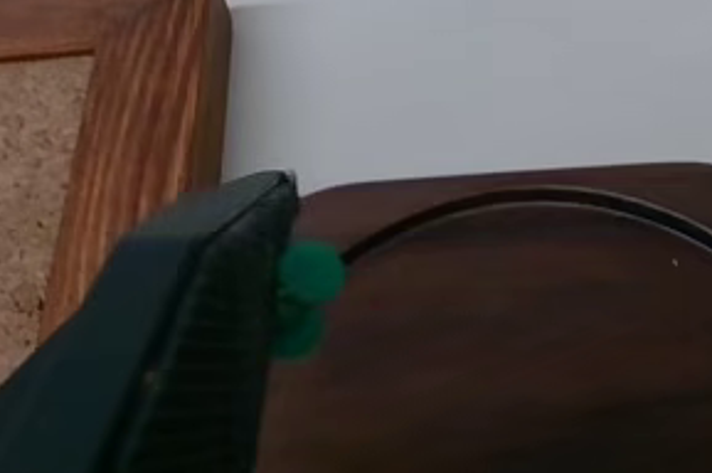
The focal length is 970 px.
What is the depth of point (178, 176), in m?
0.149
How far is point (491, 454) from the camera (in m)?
0.130
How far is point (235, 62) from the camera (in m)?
0.184
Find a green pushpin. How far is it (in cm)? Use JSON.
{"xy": [301, 294], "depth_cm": 9.6}
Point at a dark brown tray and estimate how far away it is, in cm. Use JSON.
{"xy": [592, 363], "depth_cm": 13.8}
